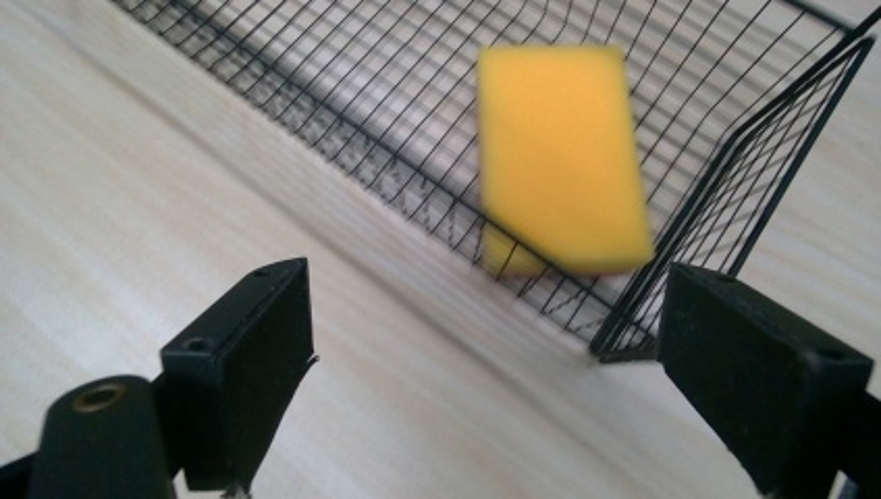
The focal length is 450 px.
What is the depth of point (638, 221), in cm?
18.9
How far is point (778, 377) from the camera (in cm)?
6.6
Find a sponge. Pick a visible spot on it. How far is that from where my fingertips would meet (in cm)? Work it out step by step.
Where the fingertips would meet: pixel (475, 275), depth ≈ 11.2 cm
Sponge: pixel (562, 156), depth ≈ 19.7 cm
Ahead = object depth − fingertip depth = 19.7 − 11.2 = 8.5 cm
Right of the fingertips ≈ 4.4 cm
Down from the fingertips ≈ -4.7 cm
Straight-line distance = √(ahead² + right² + down²) = √(8.5² + 4.4² + (-4.7)²) = 10.7 cm
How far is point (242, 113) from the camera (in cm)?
24.4
